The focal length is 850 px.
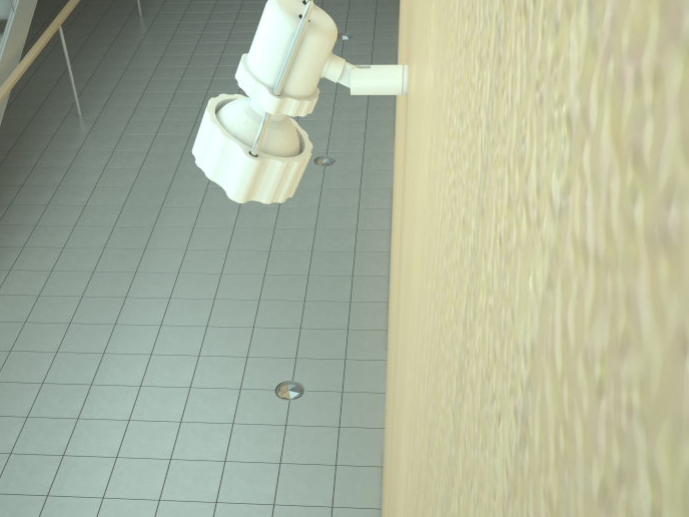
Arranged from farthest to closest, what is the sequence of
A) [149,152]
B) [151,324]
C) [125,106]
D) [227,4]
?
[227,4]
[125,106]
[149,152]
[151,324]

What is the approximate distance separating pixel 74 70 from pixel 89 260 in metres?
3.78

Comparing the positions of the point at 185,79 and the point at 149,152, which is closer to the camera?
the point at 149,152

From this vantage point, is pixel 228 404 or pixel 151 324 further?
pixel 151 324

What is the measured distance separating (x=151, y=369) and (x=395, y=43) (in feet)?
19.0

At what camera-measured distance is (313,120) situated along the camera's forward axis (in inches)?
339

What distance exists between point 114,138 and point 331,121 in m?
2.02

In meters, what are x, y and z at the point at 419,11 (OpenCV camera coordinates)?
(0.04, -0.13, 0.54)

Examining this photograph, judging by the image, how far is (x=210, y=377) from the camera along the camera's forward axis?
5.45 meters

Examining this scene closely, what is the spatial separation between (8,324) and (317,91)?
5.58 metres

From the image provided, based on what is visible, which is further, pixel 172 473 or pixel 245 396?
pixel 245 396

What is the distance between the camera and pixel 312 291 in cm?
625

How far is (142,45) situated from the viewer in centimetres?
1031

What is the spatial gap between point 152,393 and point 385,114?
429 centimetres

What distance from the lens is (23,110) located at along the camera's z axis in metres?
8.94

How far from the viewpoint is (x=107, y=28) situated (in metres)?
10.8

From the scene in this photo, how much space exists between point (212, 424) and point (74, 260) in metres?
2.24

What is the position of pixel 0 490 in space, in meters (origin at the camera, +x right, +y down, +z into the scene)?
(-1.96, 1.27, 4.61)

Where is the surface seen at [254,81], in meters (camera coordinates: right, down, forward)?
(-0.09, -0.16, 0.88)

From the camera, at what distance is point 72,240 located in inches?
271

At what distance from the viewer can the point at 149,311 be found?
607 centimetres

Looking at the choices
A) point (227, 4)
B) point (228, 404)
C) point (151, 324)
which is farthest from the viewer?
point (227, 4)

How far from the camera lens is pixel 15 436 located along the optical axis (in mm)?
4987
